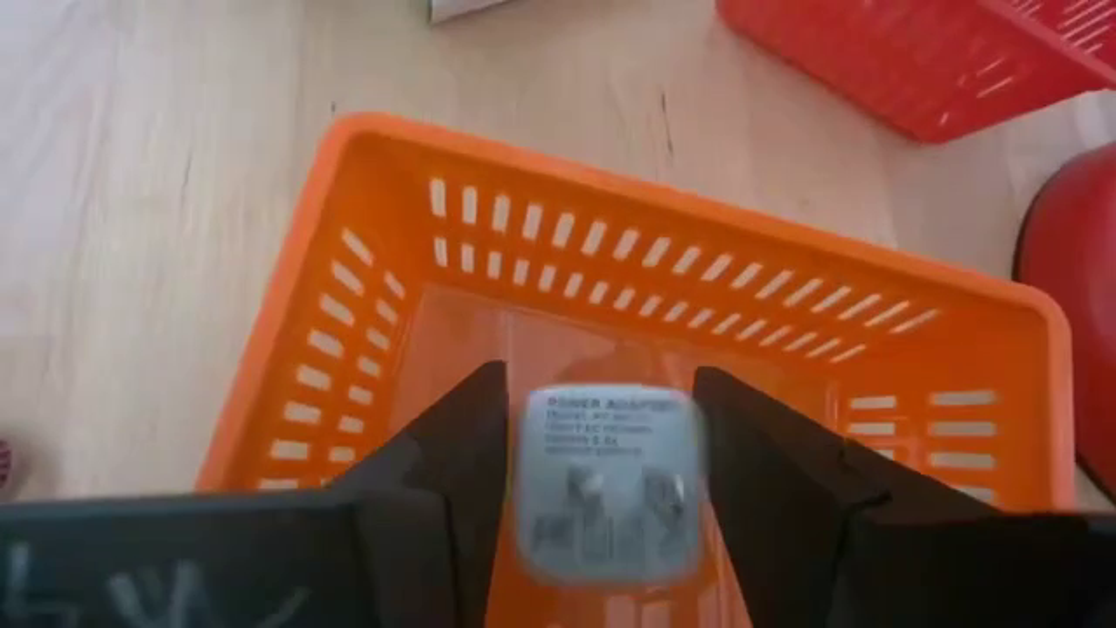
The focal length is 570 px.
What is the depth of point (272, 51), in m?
0.17
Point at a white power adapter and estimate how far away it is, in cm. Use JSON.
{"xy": [607, 475], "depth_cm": 9.4}
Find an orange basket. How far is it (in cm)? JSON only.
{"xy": [349, 332], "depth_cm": 12.1}
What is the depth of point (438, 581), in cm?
6.6
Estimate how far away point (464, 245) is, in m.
0.14
